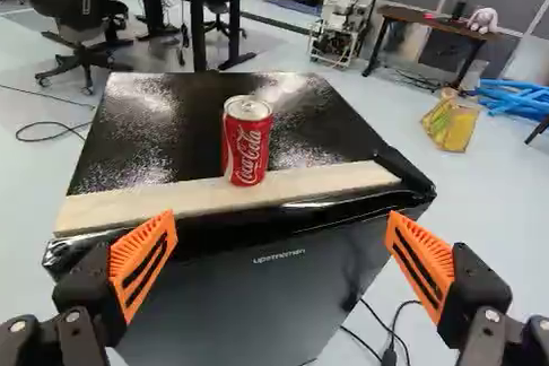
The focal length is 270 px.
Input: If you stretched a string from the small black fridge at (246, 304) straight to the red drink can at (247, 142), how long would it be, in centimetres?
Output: Roughly 27.5 cm
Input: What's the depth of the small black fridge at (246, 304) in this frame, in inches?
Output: Roughly 16.8 in
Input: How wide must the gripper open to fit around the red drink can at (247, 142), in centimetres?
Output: Roughly 5.4 cm
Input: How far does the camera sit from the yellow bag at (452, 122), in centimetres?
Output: Roughly 191.3 cm
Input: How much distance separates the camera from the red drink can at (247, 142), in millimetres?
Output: Roughly 309 mm
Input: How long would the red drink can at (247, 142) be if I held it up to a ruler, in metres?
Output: Roughly 0.112 m
